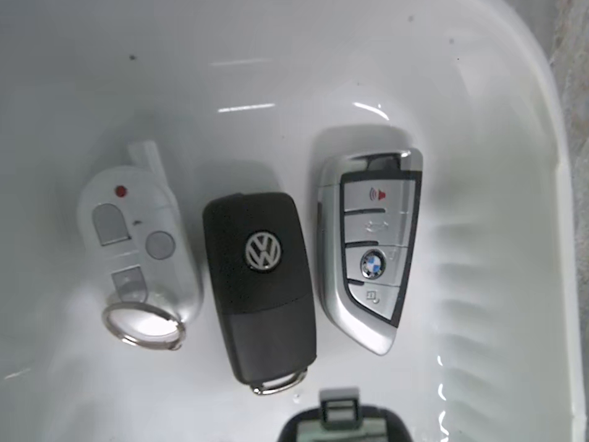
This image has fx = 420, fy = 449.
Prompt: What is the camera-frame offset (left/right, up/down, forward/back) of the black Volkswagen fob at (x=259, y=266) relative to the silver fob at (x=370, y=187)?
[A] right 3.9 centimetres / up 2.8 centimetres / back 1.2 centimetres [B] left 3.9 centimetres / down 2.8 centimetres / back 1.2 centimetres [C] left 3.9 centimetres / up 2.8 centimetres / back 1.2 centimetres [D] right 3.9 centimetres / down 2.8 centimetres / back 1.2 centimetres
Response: B

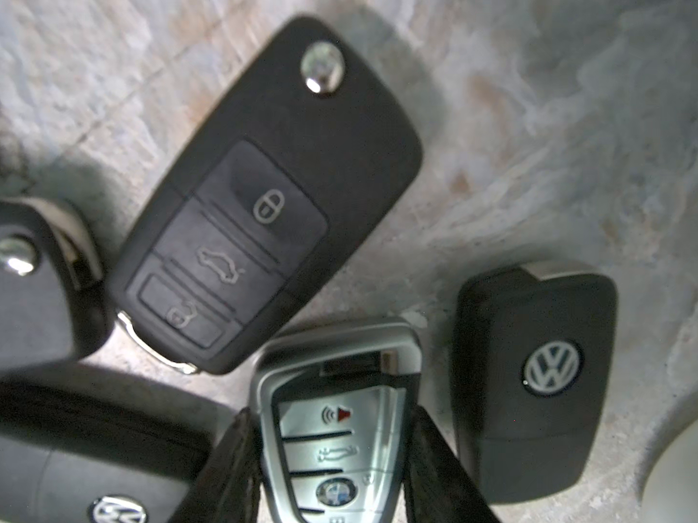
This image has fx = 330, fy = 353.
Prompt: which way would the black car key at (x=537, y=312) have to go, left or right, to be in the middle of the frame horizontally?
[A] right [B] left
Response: B

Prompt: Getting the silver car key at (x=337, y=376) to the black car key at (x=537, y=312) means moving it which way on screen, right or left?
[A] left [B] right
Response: B

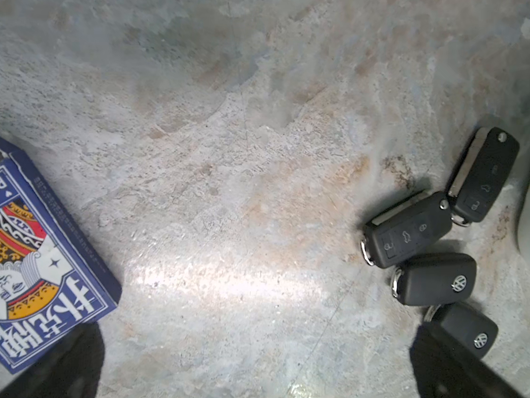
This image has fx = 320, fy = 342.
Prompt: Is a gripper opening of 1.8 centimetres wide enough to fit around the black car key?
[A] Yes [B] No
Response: B

